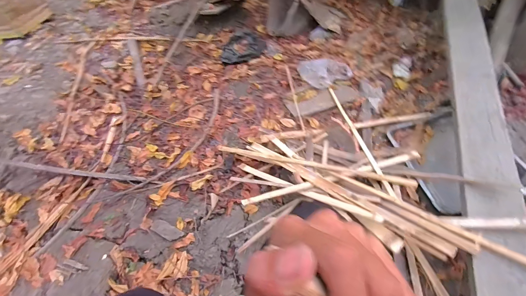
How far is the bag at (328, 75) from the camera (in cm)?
134.8
